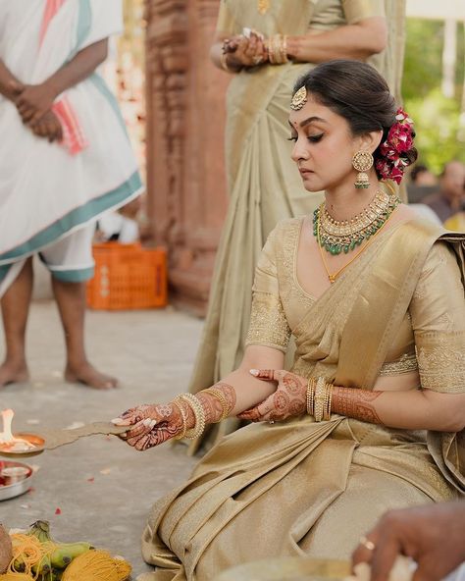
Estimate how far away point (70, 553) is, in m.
2.367
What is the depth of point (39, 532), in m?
2.465
